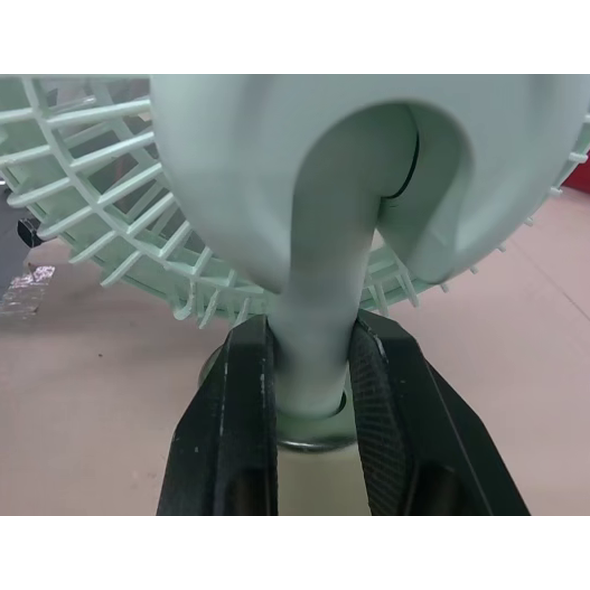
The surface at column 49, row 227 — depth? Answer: 3.2 in
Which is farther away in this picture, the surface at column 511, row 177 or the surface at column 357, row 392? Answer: the surface at column 357, row 392
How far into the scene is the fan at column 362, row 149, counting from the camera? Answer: 2.4 in
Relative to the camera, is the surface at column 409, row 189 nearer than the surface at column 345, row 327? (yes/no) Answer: yes
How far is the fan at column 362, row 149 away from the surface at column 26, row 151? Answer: 2.4 in
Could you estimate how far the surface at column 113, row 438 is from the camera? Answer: 7.7 in
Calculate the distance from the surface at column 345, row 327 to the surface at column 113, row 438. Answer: 6.1 in
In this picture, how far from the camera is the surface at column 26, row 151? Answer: 3.0 in
